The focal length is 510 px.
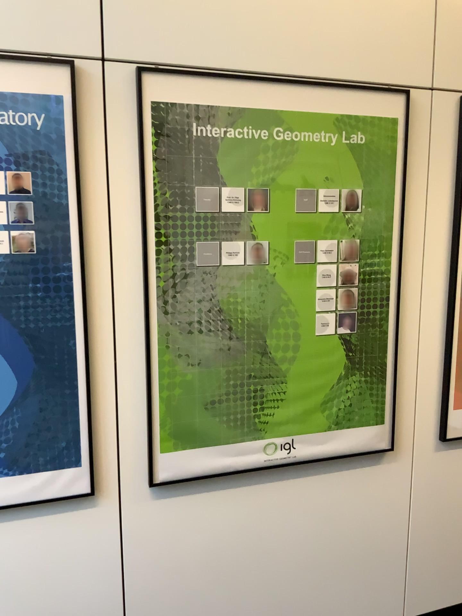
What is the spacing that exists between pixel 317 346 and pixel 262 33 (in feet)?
3.38

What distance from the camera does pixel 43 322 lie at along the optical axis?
1.51m

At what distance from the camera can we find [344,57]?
5.56ft

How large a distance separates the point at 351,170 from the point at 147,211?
0.71 meters

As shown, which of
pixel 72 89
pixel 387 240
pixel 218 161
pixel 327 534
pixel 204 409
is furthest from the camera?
pixel 327 534

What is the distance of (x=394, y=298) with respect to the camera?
188 cm

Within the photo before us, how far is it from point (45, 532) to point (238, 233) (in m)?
1.12

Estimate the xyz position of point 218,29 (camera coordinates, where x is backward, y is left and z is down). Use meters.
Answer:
(-1.56, 0.03, -0.83)

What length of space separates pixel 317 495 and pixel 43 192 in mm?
1412

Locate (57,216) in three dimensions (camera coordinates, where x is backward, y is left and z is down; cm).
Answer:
(-147, 49, -24)

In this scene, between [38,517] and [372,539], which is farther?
[372,539]

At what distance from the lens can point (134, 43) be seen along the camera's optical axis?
1.49 metres

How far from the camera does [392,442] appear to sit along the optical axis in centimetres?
196

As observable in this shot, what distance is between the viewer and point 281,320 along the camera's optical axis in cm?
173

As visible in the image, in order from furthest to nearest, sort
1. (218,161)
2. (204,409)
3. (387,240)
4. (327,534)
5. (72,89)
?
(327,534) → (387,240) → (204,409) → (218,161) → (72,89)

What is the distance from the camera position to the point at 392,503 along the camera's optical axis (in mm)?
2018

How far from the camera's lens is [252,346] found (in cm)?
172

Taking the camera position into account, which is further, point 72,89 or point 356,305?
point 356,305

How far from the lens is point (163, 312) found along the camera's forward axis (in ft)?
5.30

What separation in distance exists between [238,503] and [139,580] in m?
0.41

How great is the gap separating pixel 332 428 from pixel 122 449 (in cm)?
74

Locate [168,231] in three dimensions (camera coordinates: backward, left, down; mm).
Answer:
(-1581, 190, -216)

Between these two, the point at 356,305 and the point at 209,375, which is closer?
the point at 209,375
